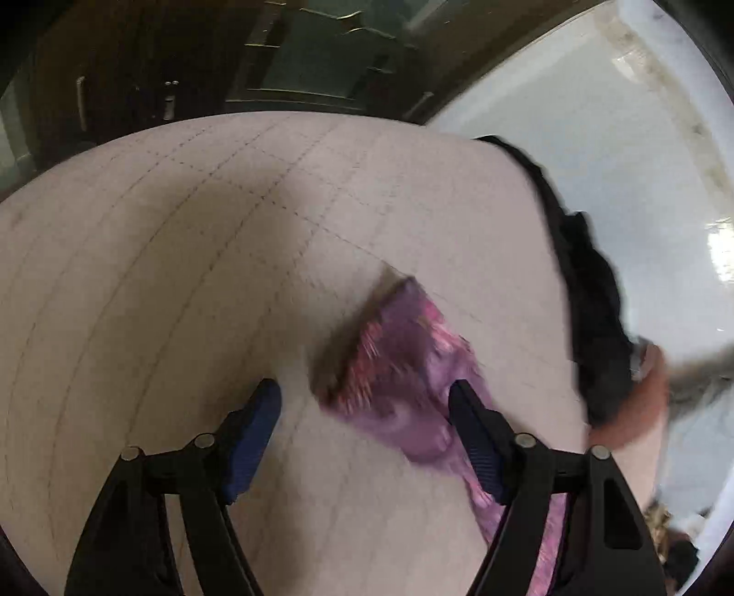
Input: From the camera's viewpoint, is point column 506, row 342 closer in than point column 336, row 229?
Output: Nope
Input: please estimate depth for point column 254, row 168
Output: Approx. 118 millimetres
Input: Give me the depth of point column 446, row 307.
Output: Approx. 164 millimetres
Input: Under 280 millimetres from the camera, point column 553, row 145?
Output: Nope
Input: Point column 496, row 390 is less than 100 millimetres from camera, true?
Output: Nope
